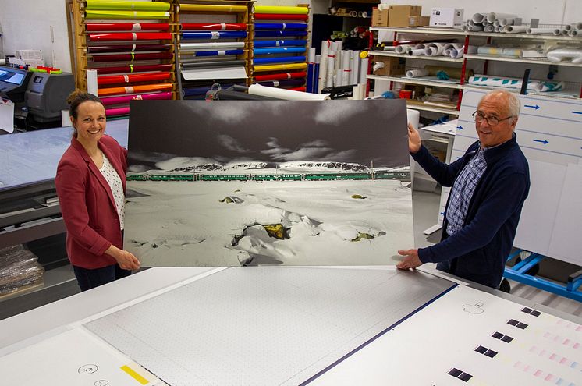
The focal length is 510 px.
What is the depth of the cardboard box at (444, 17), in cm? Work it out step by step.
Opposite edges: (429, 17), (463, 17)
Actual size ≈ 39.2 cm
Size in the image = 463 - 429 = 34 px
Depth = focal length × actual size / size in the image = 510 × 39.2 / 34 = 588.0 cm
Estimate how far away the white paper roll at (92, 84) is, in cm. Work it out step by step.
Opposite edges: (91, 69), (92, 94)
Actual size ≈ 24.6 cm
Size in the image = √((92 - 91)² + (94 - 69)²) = 25 px
Depth = focal length × actual size / size in the image = 510 × 24.6 / 25 = 501.8 cm
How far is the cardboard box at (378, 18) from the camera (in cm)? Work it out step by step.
Opposite edges: (376, 8), (376, 26)
Actual size ≈ 23.4 cm
Size in the image = 26 - 8 = 18 px
Depth = focal length × actual size / size in the image = 510 × 23.4 / 18 = 663.0 cm
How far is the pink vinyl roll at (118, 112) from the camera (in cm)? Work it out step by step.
Opposite edges: (106, 112), (129, 110)
Actual size ≈ 25.7 cm
Size in the image = √((129 - 106)² + (112 - 110)²) = 23 px
Depth = focal length × actual size / size in the image = 510 × 25.7 / 23 = 569.9 cm
